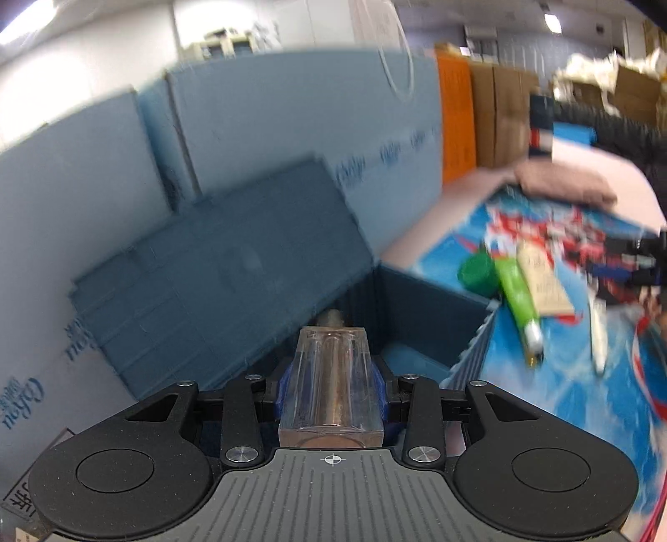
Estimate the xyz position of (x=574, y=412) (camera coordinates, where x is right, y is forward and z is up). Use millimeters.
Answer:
(209, 196, -109)

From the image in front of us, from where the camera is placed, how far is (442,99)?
1.660 ft

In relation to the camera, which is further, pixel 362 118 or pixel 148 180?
pixel 362 118

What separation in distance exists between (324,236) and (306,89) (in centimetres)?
13.6

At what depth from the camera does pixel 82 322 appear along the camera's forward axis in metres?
0.13

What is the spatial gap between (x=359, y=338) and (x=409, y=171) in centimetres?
35.8

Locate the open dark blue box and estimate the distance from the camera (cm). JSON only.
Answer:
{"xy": [421, 309], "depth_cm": 24.3}

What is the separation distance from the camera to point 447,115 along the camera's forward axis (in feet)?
1.74

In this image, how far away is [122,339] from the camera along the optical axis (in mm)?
141

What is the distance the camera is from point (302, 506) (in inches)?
1.82

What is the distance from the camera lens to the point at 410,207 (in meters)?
0.45

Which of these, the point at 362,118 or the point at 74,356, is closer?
the point at 74,356

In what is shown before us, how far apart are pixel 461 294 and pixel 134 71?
3934 millimetres

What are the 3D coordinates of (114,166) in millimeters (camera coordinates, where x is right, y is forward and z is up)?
(-143, 154, 79)

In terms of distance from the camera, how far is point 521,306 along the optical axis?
270 mm

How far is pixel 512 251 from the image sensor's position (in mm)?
390

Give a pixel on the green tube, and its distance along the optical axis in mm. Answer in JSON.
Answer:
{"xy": [517, 292], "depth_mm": 288}

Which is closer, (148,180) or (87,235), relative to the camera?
(87,235)

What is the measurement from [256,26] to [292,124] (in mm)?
4371

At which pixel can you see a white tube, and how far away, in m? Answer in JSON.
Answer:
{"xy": [598, 334], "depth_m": 0.243}

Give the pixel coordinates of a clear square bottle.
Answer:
(334, 359)
